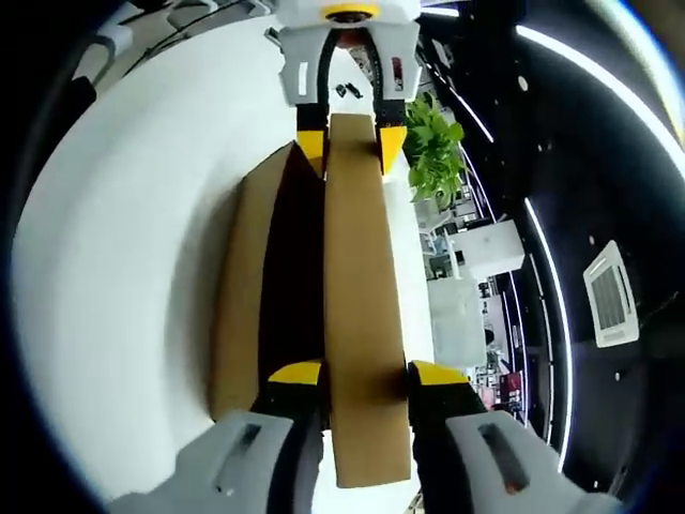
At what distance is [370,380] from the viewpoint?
0.318ft

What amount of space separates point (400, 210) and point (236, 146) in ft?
2.454

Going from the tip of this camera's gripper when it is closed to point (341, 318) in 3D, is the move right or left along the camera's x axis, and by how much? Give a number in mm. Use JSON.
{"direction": "left", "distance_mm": 19}

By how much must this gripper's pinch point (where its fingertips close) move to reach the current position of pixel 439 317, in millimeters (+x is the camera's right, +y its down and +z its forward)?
(378, 220, 887)

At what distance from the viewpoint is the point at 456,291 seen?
104.7 cm

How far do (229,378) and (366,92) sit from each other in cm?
139.6

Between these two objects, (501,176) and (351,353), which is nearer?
(351,353)

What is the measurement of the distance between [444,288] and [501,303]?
4.593m

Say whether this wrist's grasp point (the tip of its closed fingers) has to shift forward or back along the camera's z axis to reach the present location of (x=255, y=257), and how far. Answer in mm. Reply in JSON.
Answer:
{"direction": "forward", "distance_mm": 37}

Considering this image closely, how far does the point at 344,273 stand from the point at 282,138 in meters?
0.334

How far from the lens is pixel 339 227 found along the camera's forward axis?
135 mm

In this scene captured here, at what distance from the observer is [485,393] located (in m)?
2.284

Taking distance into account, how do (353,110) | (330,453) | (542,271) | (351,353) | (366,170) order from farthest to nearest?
(542,271) → (353,110) → (330,453) → (366,170) → (351,353)

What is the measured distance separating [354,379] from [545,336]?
17.259 feet

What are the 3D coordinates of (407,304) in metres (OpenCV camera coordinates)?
(0.156, 0.142, 0.701)

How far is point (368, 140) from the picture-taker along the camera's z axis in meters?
0.180

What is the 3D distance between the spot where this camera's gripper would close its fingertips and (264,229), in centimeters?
12.3

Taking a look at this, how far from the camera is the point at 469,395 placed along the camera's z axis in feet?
0.217

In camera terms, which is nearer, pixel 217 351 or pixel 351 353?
pixel 351 353

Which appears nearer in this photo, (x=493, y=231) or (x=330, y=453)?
(x=330, y=453)

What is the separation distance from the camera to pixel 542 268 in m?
3.281

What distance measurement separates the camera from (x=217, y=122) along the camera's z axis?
220 mm

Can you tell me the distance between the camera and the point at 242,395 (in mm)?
130

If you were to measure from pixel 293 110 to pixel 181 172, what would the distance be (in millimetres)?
310

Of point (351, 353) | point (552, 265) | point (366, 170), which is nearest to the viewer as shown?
point (351, 353)

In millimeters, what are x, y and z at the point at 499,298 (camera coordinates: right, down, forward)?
(3339, 901, 4563)

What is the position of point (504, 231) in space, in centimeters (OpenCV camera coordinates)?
(329.7, -63.9, 430.7)
